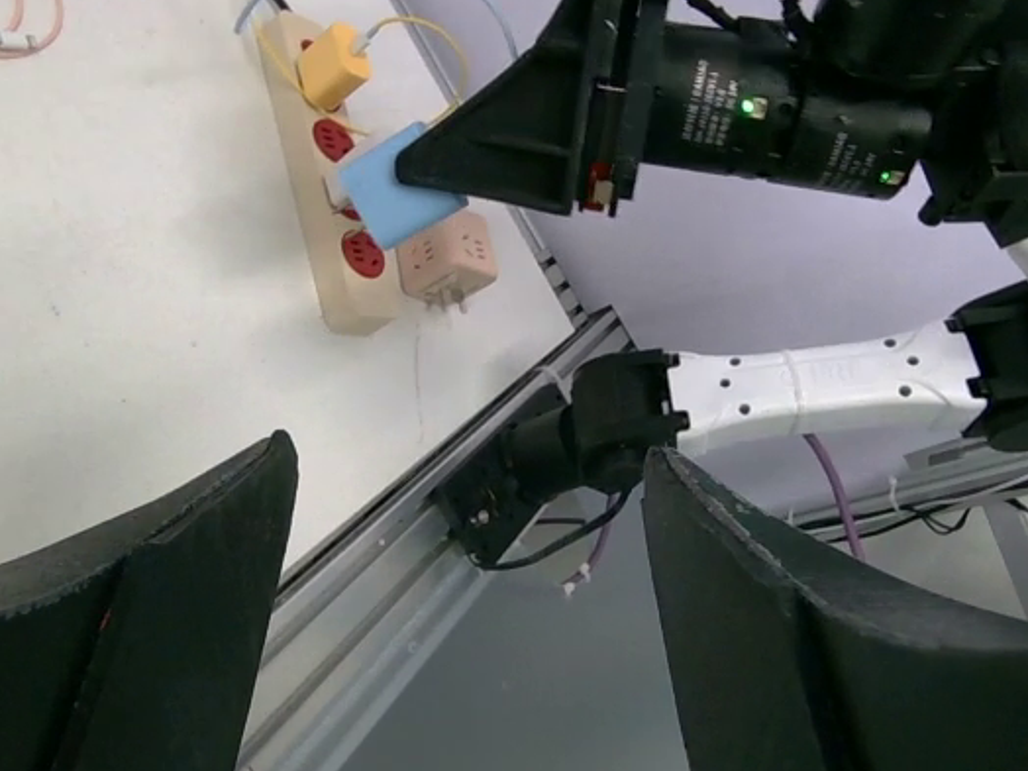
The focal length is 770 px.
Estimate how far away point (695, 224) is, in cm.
77.2
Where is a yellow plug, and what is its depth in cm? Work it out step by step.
Position in the image: (330, 69)
Edge pixels: (313, 43), (354, 91)
Size in the image = √((354 - 313)² + (91 - 43)²) = 63 px
Physical size ≈ 4.5 cm
Distance = focal length · physical size / size in the image = 770 · 4.5 / 63 = 55.0 cm
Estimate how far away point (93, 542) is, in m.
0.092
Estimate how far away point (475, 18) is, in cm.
79.7
